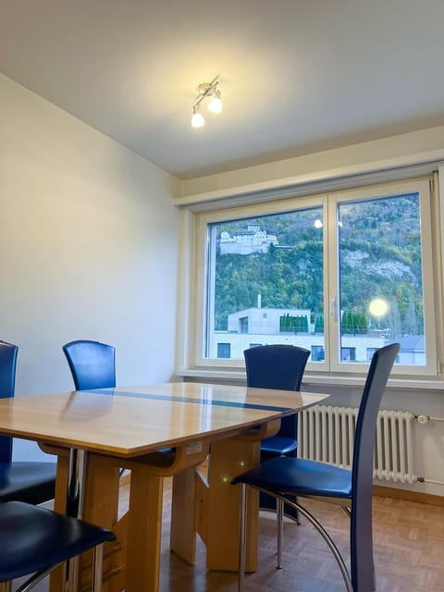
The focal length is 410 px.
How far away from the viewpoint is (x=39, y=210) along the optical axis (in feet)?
8.21

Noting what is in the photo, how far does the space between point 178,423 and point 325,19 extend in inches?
75.7

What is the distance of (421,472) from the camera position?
2.68 m

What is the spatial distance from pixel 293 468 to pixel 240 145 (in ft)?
7.88

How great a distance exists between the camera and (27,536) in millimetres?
918

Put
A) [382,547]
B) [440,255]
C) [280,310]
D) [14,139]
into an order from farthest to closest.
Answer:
[280,310] → [440,255] → [14,139] → [382,547]

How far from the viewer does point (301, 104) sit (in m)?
2.59

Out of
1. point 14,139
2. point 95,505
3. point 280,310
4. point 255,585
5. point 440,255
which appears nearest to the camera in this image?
point 95,505

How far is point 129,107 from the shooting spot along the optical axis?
2664 mm

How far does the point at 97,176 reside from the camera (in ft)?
9.64

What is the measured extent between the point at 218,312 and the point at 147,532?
8.99 feet

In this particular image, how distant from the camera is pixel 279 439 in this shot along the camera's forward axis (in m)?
2.17

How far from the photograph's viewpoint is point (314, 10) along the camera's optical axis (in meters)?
1.86

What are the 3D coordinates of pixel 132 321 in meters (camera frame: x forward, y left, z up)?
(3.21, 0.70, -0.20)

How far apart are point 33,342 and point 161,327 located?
126 centimetres

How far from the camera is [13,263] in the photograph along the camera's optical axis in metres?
2.34

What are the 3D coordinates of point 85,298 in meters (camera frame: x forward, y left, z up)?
(2.80, 0.93, -0.02)

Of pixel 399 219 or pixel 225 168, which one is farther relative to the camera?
pixel 225 168

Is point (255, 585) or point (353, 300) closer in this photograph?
point (255, 585)

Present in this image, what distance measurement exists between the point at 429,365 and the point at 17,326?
264 cm

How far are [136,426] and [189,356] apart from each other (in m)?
2.75

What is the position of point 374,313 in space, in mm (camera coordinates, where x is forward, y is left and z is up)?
(3053, -1137, -128)

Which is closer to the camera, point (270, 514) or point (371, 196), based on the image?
point (270, 514)
